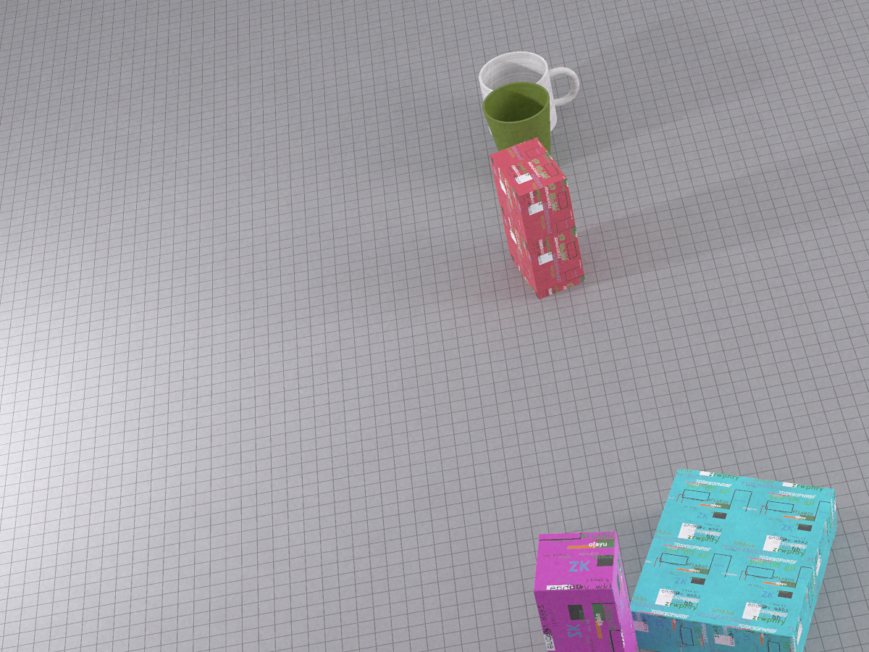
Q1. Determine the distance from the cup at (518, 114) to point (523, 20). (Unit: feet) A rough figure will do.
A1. 1 ft

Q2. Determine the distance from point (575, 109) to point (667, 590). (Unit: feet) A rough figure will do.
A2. 3 ft

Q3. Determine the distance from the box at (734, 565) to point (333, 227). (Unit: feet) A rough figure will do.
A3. 3 ft

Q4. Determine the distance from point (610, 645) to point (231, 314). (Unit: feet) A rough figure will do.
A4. 3 ft

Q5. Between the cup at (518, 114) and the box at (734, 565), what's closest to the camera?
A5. The box

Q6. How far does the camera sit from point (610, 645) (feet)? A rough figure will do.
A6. 6 ft

